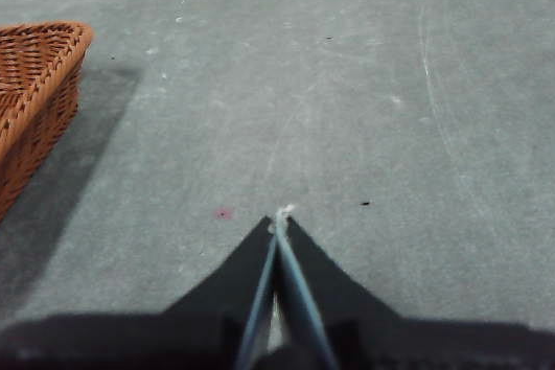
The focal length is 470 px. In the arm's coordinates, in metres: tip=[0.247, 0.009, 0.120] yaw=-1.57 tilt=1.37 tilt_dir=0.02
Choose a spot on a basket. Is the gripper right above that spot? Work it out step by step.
Basket: at (3, 94)
Going straight down, the gripper lands: below the image
Error right in the image: about -0.255 m
Error up in the image: about 0.273 m
Image right, in the arm's axes = (cos(yaw), sin(yaw)) = (cos(-1.57), sin(-1.57)) = (0.001, -1.000)
Image up, in the arm's axes = (-sin(yaw), cos(yaw)) = (1.000, 0.001)
Move = error right * image right + error up * image up = -0.255 * (0.001, -1.000) + 0.273 * (1.000, 0.001) = (0.273, 0.255) m
New position = tip + move = (0.247, 0.009) + (0.273, 0.255) = (0.520, 0.264) m
Length of the move = sqrt(0.273^2 + 0.255^2) = 0.374 m
Lined up (within 0.02 m)? 0.374 >= 0.02, so no
